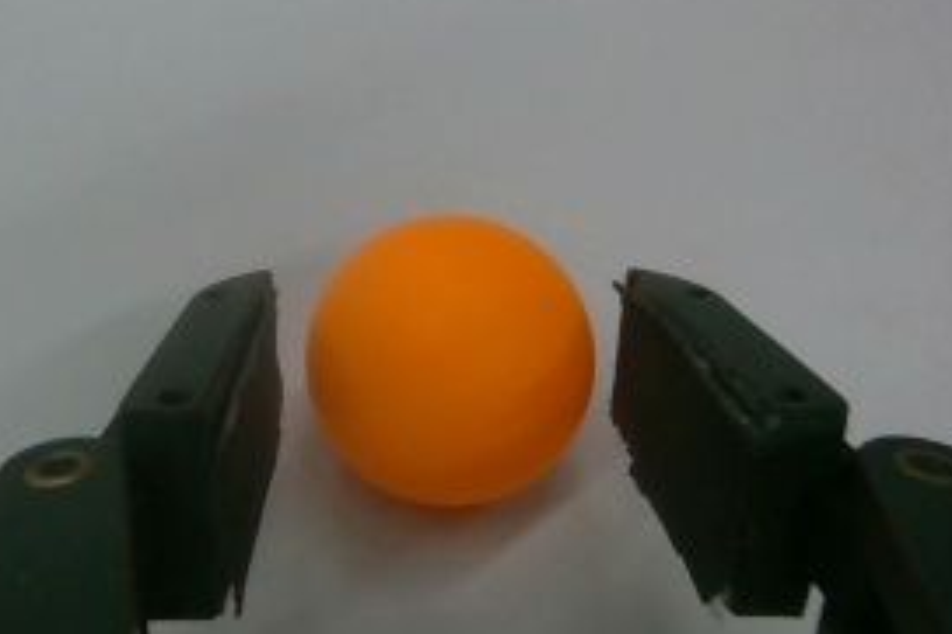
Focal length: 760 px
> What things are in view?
An orange ball, dark gripper jaws, a pale surface
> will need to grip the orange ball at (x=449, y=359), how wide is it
1.3 inches
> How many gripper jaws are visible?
There are two gripper jaws.
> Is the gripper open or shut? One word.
Open
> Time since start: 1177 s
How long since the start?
1177 s
